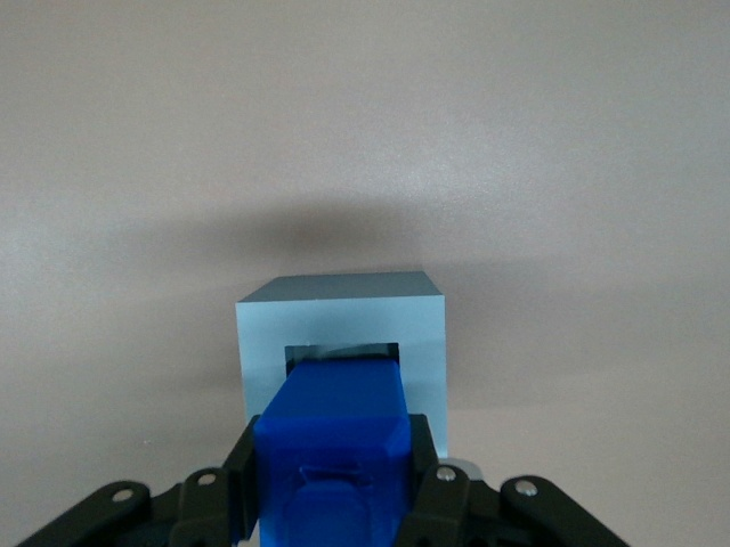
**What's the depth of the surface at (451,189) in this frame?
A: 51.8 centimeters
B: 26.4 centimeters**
B: 26.4 centimeters

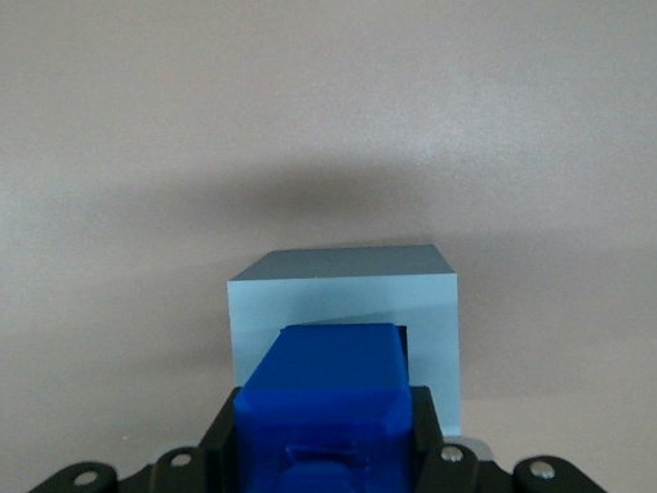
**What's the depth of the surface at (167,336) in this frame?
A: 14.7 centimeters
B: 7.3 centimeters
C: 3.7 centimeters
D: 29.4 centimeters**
D: 29.4 centimeters

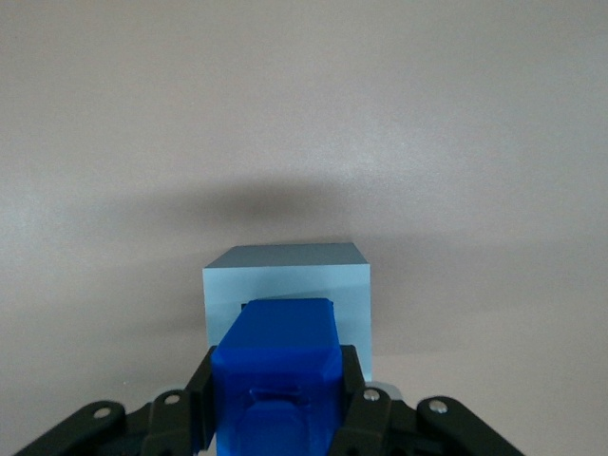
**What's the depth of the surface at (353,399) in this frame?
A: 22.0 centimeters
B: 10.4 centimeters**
B: 10.4 centimeters

